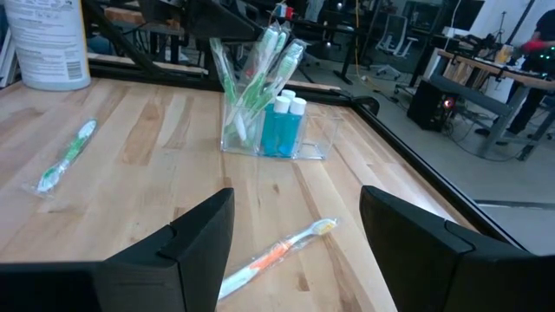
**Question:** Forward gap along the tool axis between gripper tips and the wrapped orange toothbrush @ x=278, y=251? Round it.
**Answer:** 14 cm

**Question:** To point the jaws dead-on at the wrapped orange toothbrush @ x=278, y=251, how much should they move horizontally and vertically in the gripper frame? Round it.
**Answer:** 1 cm left and 14 cm down

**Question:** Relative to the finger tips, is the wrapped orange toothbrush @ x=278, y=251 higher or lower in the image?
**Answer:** lower

